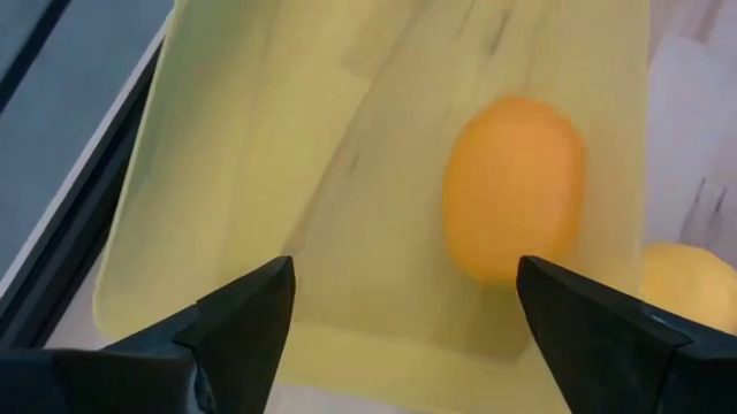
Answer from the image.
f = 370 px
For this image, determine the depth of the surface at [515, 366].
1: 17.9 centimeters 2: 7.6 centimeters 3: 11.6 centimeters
1
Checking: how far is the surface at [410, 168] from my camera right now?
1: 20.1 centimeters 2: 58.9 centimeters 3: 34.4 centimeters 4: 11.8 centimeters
1
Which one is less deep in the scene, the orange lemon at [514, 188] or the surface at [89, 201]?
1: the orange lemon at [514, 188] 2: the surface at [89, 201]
1
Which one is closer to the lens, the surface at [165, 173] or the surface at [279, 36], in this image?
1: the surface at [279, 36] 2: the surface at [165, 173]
2
